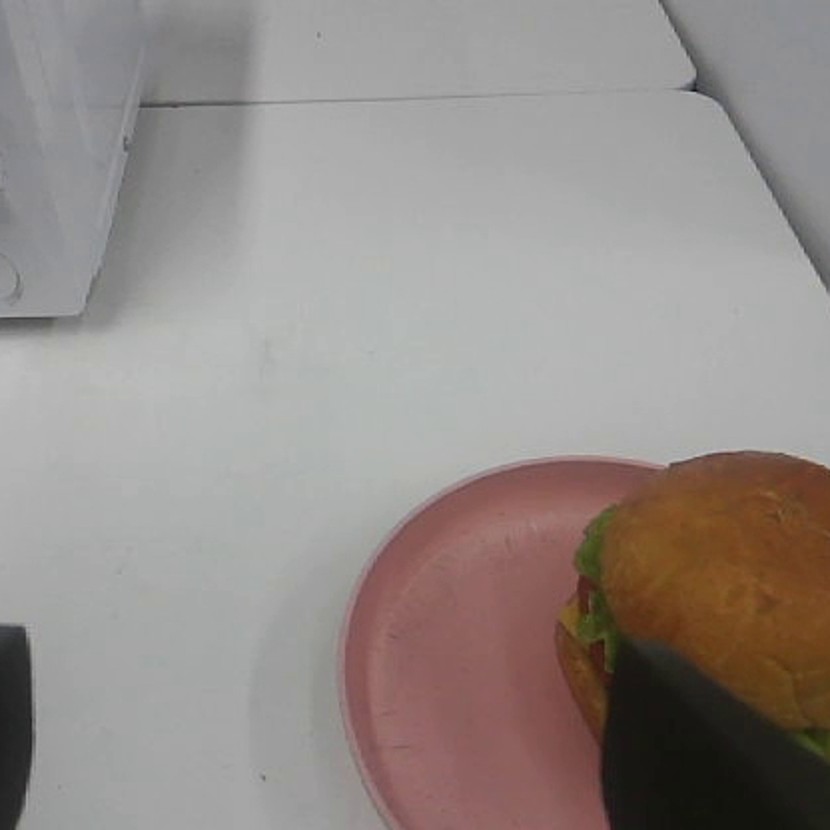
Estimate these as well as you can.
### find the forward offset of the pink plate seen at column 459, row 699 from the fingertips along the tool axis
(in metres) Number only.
0.217

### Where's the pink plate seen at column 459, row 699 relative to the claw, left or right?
right

